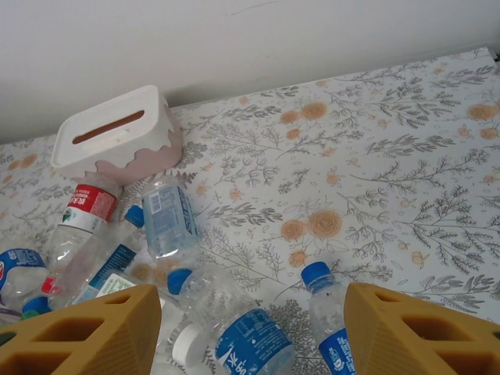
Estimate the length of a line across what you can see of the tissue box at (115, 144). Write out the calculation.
Physical size ≈ 14.6 cm
Edges: (99, 105), (130, 182)
Size in the image = √((130 − 99)² + (182 − 105)²) = 83 px
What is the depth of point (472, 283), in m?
0.300
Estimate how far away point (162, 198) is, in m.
0.411
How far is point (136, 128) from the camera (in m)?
0.462
